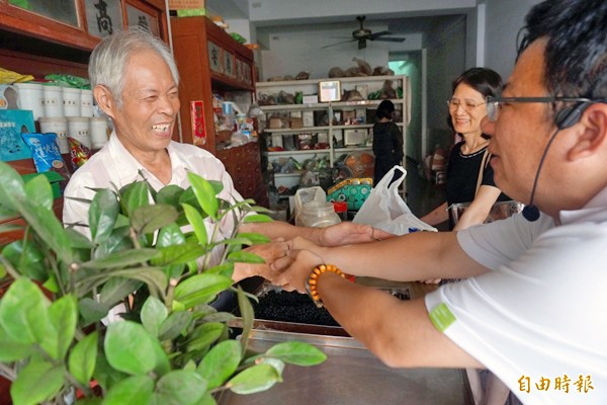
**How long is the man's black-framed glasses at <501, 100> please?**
0.166 m.

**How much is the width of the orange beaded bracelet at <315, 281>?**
0.065 m.

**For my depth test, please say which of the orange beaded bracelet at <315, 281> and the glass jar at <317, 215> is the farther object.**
The glass jar.

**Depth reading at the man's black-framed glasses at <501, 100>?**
0.755 m.

